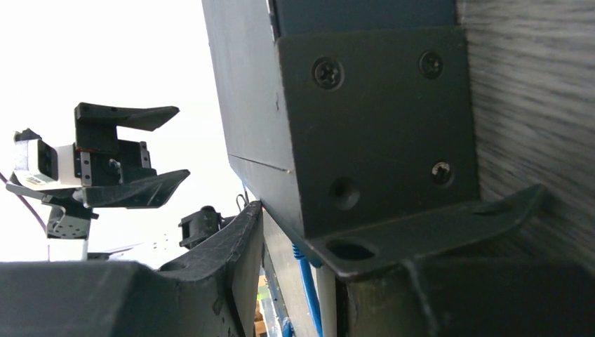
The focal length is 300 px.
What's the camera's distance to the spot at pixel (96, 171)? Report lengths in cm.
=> About 39.0 cm.
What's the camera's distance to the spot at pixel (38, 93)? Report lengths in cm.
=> About 67.7 cm.
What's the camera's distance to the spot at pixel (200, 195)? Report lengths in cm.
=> About 91.9 cm.
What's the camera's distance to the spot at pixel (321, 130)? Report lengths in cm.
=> About 6.0 cm.
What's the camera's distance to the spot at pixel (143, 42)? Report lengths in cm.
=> About 68.9 cm.
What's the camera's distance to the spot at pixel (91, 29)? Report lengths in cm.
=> About 65.1 cm.
